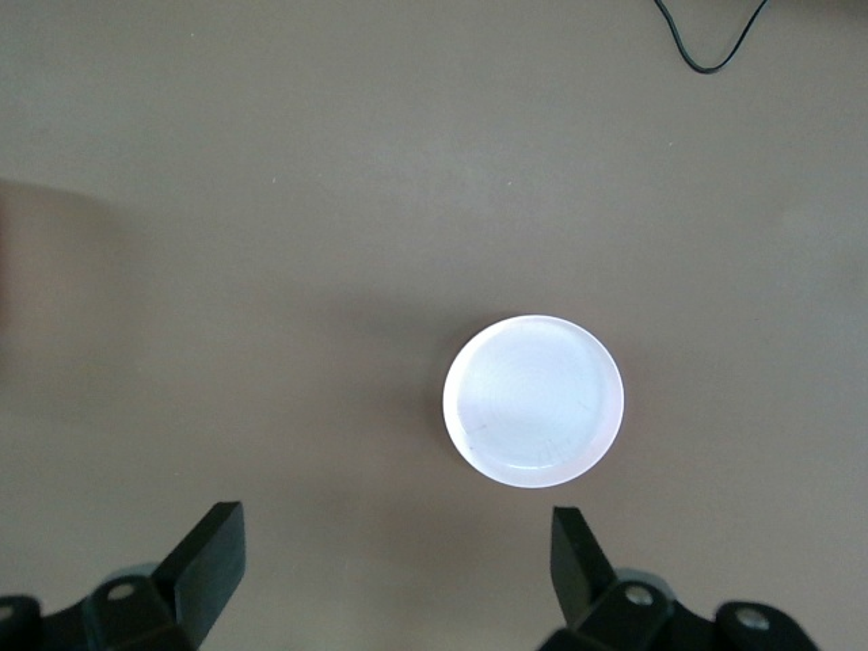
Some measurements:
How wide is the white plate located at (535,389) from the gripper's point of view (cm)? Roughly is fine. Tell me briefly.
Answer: That'd be about 19 cm.
